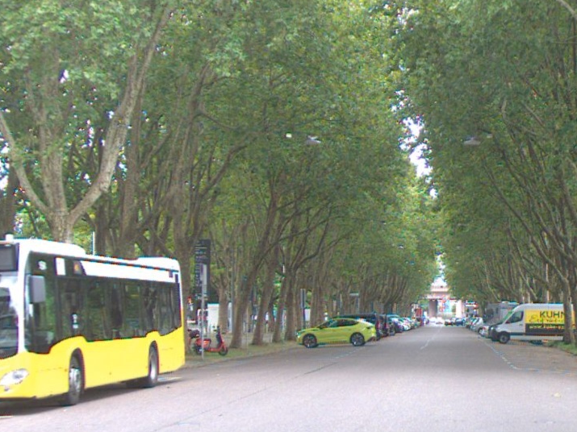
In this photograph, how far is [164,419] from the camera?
2156 cm

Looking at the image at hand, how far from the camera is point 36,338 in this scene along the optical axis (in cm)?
2355

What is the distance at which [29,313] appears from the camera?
23792 mm

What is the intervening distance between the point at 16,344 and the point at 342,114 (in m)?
29.8

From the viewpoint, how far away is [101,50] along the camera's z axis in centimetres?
3537

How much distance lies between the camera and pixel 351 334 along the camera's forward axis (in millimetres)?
75770

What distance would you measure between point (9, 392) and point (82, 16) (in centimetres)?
1385

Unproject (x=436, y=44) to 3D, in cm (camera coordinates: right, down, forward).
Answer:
(525, -583, 4673)

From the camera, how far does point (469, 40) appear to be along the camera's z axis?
4430 cm

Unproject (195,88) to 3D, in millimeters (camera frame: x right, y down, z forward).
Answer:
(-3310, -4426, 49274)

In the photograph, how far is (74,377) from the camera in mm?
25688

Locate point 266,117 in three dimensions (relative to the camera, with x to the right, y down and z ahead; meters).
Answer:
(-0.79, -3.67, 52.10)

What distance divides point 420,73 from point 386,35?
6.21 feet

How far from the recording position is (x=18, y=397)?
23417mm

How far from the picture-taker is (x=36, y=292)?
77.8 feet
